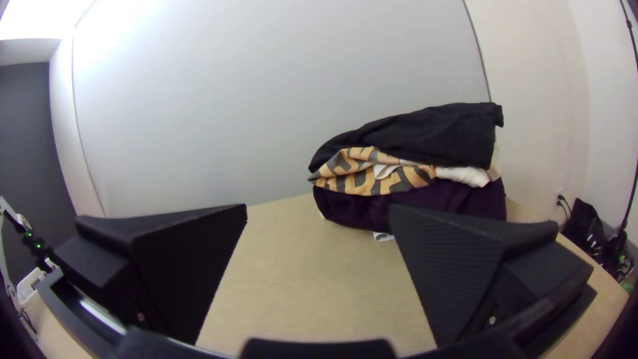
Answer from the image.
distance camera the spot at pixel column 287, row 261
31.8 cm
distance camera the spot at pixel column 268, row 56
62.1 cm
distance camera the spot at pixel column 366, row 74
62.1 cm
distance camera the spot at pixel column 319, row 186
37.1 cm
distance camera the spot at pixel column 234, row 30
60.4 cm
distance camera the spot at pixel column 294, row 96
64.4 cm
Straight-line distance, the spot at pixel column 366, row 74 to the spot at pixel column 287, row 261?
52.8 cm
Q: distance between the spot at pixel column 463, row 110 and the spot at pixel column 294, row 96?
47.4 cm
